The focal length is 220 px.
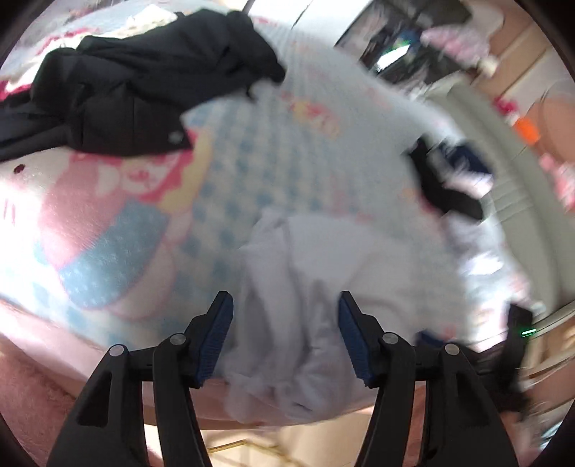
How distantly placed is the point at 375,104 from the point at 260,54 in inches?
21.56

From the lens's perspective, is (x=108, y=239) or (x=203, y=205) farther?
(x=203, y=205)

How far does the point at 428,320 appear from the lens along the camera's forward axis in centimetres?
25.8

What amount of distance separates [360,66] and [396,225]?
1.145 meters

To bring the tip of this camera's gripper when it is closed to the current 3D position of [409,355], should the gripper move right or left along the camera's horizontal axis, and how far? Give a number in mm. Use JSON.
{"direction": "right", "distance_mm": 47}

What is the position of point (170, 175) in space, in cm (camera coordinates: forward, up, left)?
(13.9, 4.4, 8.0)

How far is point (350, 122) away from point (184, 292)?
47.0cm

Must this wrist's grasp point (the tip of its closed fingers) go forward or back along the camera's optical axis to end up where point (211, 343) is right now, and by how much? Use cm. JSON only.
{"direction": "back", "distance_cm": 5.2}

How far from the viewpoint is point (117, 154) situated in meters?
0.118

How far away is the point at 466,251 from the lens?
15.24 inches

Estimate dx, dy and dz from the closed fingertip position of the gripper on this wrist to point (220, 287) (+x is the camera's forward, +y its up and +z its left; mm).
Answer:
(5, 3, 40)

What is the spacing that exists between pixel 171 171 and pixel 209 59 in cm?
24.6

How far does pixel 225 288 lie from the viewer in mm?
139

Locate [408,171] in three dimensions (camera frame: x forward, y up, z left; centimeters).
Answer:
(48.5, 17.2, -32.5)

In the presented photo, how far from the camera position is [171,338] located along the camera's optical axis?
0.071 m

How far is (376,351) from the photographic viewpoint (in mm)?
69

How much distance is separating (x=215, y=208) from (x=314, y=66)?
672 mm

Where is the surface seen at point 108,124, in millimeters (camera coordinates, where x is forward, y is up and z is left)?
(113, 88, 133)

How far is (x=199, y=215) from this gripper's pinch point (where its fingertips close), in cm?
7.6

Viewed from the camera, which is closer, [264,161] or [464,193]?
[264,161]

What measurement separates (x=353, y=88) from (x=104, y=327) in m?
0.840

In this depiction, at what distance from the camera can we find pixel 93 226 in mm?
78

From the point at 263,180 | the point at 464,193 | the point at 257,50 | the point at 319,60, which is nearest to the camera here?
the point at 263,180

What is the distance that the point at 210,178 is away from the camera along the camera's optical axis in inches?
6.49

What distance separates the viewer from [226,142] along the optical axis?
19.6 centimetres

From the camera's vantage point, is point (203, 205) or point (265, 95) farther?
point (265, 95)

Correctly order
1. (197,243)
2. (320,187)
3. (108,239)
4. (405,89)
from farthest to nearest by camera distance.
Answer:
(405,89) → (320,187) → (197,243) → (108,239)
